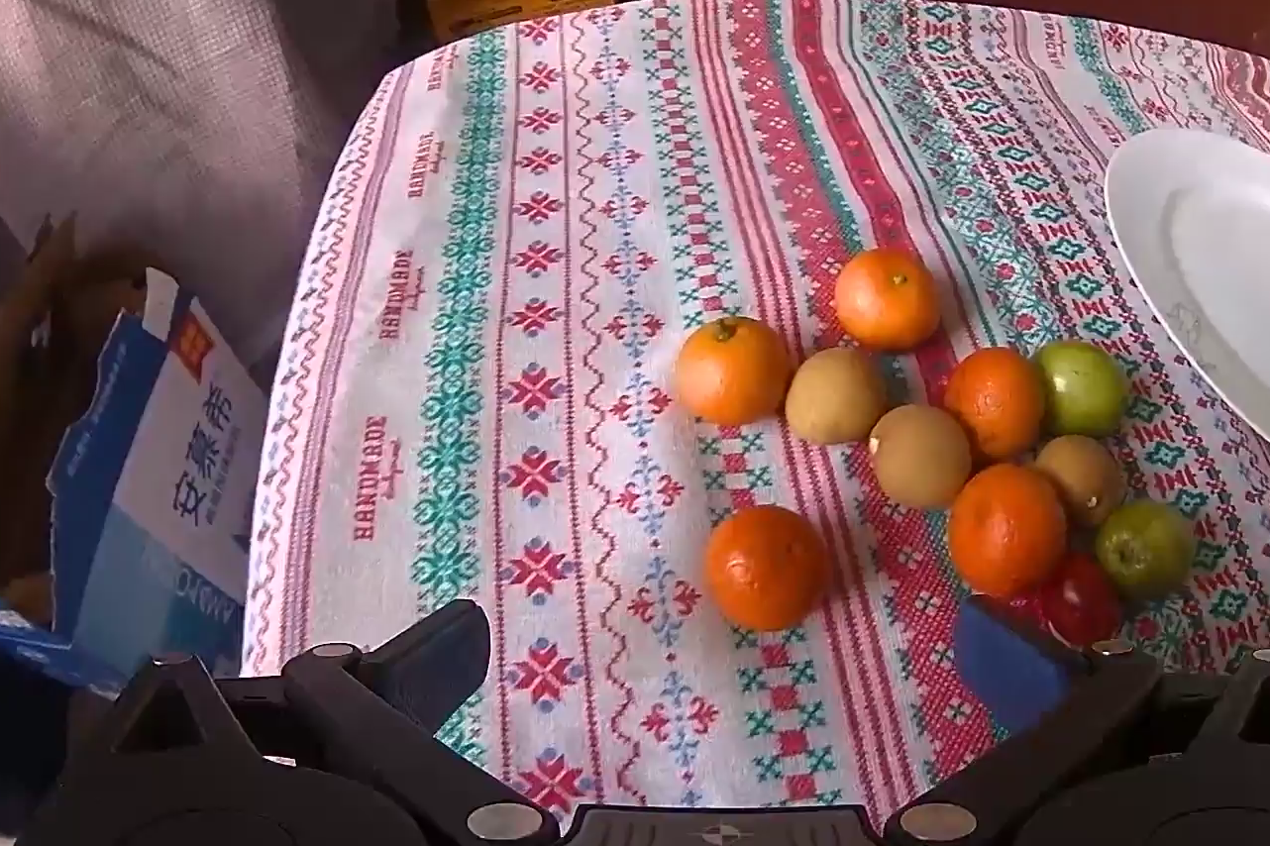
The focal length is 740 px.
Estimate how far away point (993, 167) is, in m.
0.28
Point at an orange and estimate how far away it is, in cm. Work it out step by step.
Position in the image: (769, 569)
Opposite edges: (760, 506), (773, 629)
Apparent size = sqrt((773 - 760)^2 + (629 - 506)^2) = 124 px
Actual size: about 2.9 cm
Depth = focal length * actual size / apparent size = 740 * 2.9 / 124 = 17.3 cm
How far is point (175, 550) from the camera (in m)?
0.35
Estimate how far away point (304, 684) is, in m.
0.08
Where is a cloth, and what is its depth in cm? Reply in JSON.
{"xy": [549, 198], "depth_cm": 26.8}
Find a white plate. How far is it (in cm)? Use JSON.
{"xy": [1264, 278], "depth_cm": 25.2}
